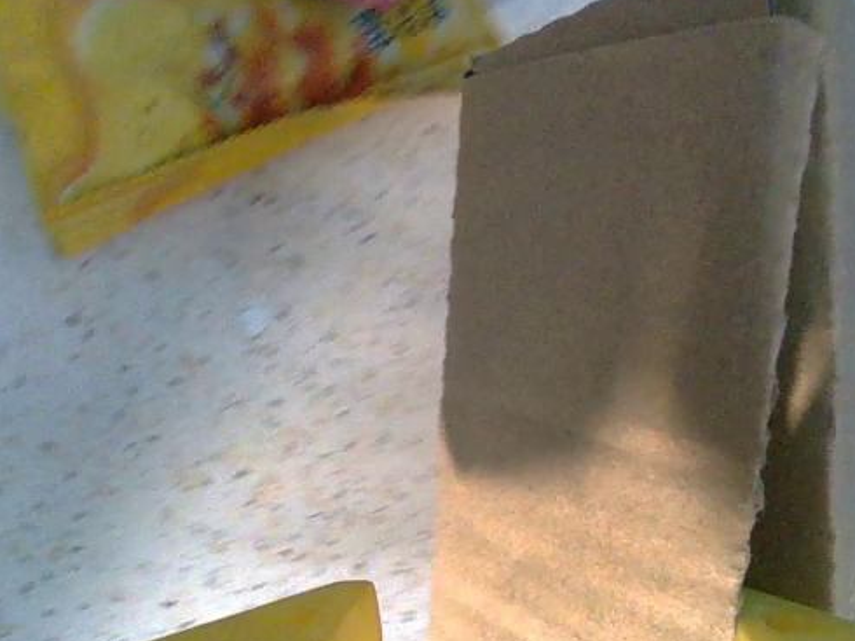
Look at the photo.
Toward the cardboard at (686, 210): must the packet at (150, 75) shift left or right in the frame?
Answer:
Right.
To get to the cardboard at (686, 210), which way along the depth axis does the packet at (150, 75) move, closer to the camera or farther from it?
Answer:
Closer.
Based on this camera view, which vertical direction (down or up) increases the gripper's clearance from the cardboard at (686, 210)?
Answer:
Down.
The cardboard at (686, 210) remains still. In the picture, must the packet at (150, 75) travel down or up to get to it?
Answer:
Down.
